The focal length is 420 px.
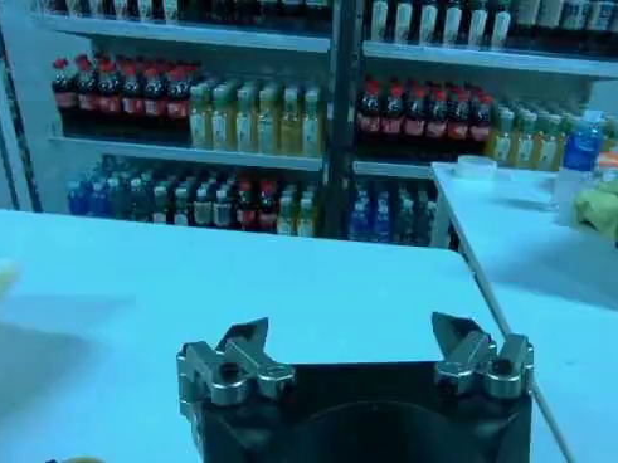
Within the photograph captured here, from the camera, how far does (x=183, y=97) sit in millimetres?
1324

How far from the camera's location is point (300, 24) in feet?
4.146

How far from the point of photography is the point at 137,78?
4.358 ft

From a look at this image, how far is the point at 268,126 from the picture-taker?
4.269 feet

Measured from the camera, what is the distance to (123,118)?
1381mm

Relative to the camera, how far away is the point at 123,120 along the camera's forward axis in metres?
1.383

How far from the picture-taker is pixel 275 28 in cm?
127.4
